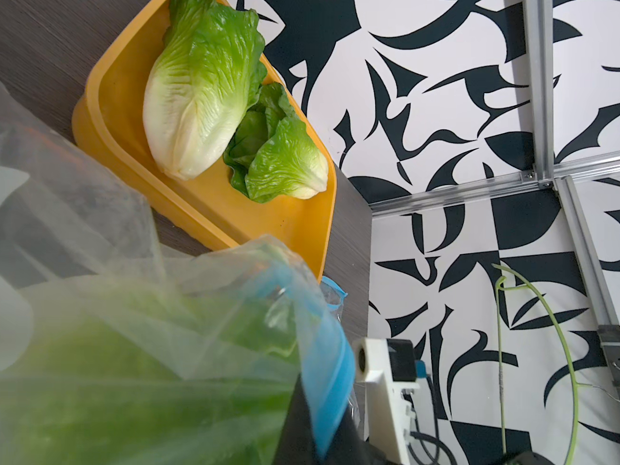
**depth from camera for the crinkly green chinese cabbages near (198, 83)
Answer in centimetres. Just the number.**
29.6

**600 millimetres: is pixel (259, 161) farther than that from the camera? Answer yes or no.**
No.

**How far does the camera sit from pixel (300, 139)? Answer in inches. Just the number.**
16.7

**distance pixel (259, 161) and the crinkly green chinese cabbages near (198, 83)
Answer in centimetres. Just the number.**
11.2

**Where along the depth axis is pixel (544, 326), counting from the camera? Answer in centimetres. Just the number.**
62.2

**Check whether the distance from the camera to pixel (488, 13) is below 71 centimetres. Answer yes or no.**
Yes.

